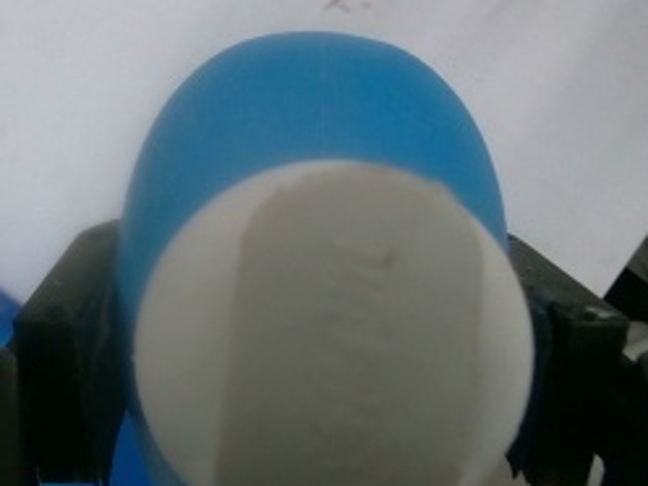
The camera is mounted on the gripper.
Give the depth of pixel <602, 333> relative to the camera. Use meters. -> 0.080 metres.
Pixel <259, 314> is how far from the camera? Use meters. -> 0.066 metres.
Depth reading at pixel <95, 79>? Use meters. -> 0.378 metres.
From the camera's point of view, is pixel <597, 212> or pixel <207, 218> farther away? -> Pixel <597, 212>.
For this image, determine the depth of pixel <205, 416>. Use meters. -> 0.067 metres.
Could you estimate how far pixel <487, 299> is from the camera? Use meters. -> 0.070 metres.
